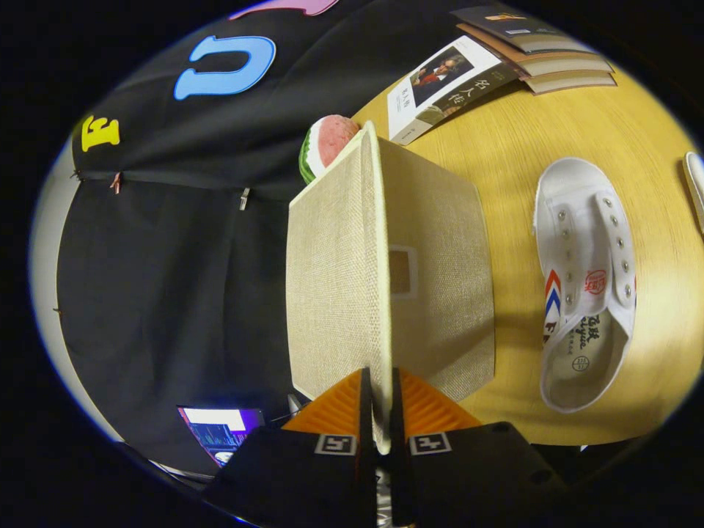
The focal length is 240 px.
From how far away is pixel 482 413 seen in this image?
0.769 feet

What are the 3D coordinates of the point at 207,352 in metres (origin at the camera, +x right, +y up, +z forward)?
(-0.633, -0.413, 0.825)

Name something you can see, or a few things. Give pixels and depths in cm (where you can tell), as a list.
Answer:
- yellow wooden worktop (531,132): 19.1 cm
- beige woven fabric lid (336,271): 18.5 cm
- white canvas shoe (586,286)
- matching storage box (443,293): 18.5 cm

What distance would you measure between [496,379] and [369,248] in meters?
0.258

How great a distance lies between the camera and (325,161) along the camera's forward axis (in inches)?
18.08

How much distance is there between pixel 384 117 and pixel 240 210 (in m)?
0.801

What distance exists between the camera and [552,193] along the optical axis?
147 mm

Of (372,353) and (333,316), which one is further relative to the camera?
(333,316)

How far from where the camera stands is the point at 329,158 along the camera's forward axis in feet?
1.522

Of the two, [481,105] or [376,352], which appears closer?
[376,352]

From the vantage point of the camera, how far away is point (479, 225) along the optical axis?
24.6 cm

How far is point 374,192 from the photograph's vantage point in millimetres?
143

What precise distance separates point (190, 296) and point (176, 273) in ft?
0.422

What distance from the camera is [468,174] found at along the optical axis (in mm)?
284

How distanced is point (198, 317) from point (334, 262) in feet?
3.112

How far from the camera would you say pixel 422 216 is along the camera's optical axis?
0.611 ft

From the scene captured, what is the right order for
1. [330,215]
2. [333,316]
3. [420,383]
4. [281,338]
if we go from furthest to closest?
[281,338] > [330,215] > [333,316] > [420,383]

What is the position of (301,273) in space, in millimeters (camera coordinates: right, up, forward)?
(-55, -11, 256)
